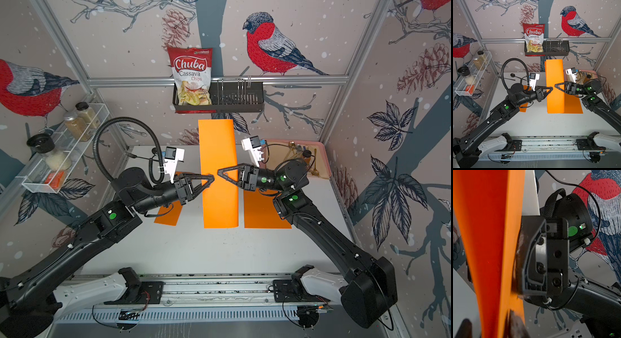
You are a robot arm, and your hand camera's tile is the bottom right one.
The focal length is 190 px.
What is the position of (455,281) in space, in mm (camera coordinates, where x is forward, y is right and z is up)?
(694, -312, -101)

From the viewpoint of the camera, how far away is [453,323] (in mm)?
587

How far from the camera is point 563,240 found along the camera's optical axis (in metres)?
0.185

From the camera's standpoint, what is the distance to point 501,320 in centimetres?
9.7

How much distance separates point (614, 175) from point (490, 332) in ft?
2.179

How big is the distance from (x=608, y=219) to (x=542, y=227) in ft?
1.885

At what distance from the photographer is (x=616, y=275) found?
2.457 feet

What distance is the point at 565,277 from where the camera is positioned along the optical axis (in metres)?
0.193

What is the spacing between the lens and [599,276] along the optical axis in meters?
0.758

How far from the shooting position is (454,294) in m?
0.653

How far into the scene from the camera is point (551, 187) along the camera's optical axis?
0.663 m

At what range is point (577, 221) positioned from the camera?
25.6cm

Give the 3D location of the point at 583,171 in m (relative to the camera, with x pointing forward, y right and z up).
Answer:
(0.639, 0.149, 0.257)

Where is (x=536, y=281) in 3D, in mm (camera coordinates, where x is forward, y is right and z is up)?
(173, -3, -21)
